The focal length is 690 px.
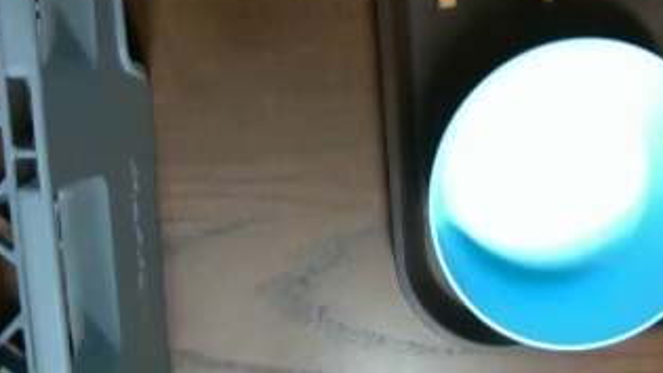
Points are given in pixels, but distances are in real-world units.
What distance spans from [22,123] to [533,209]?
19.8 cm

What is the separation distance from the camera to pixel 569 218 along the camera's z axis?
29.3cm

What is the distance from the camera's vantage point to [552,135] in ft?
0.94

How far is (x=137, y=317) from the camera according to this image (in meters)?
0.26

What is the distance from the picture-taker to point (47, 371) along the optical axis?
0.20m

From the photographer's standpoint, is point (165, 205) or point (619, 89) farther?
point (165, 205)

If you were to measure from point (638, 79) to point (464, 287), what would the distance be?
107 millimetres

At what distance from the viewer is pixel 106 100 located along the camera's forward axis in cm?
23.9

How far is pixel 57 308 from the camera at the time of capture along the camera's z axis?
19.7 cm

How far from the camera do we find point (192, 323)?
30.3 centimetres

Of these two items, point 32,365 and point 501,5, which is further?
point 501,5

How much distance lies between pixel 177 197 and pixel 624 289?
0.19 meters

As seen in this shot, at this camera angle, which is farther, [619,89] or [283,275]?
[283,275]

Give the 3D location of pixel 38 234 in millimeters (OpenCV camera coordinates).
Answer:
(-77, 13, 193)

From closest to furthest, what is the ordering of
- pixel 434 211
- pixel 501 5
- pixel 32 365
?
1. pixel 32 365
2. pixel 434 211
3. pixel 501 5

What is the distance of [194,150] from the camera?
29.3 centimetres

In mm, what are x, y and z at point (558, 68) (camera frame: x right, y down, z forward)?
(90, -46, 262)

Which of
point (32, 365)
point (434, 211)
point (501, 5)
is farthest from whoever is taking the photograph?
point (501, 5)

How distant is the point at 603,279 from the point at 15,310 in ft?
0.81

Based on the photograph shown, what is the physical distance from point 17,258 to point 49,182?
0.90 inches

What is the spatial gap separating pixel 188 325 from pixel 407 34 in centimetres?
15.5

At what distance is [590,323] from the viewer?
26.4 cm

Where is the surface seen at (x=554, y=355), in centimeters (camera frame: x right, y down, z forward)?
(10.5, 7.9, 30.7)
